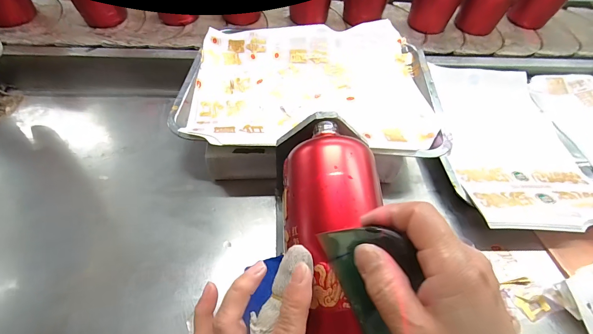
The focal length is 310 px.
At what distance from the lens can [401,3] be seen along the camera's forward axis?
0.666 metres

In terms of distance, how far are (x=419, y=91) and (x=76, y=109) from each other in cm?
57.9

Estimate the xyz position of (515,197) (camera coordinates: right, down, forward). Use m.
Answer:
(0.265, 0.037, 0.380)

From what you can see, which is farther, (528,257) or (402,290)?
(528,257)

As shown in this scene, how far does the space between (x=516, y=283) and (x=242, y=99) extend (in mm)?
395

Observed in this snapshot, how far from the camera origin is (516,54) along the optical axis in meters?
0.580

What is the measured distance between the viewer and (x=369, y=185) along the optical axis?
26.7cm

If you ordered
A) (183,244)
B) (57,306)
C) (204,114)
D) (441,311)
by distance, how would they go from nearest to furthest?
(441,311) → (183,244) → (204,114) → (57,306)

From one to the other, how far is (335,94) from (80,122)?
47.0 cm

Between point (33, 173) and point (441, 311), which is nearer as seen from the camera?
point (441, 311)

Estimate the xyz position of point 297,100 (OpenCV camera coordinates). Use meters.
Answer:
(0.001, -0.092, 0.435)

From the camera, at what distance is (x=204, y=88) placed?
1.436 feet

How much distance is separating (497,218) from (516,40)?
453 mm

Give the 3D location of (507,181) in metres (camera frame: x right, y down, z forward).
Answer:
(0.276, 0.019, 0.410)

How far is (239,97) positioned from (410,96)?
24.1cm

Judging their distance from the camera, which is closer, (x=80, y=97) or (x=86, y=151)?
(x=80, y=97)

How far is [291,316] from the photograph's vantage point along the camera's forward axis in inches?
7.49

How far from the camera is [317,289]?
21.5 centimetres

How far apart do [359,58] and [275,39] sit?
0.142 meters

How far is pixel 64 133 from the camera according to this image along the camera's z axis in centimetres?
57.2

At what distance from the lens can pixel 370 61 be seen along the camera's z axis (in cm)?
51.2

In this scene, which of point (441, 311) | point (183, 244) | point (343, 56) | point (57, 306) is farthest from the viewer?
point (57, 306)

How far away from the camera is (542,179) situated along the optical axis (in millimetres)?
415
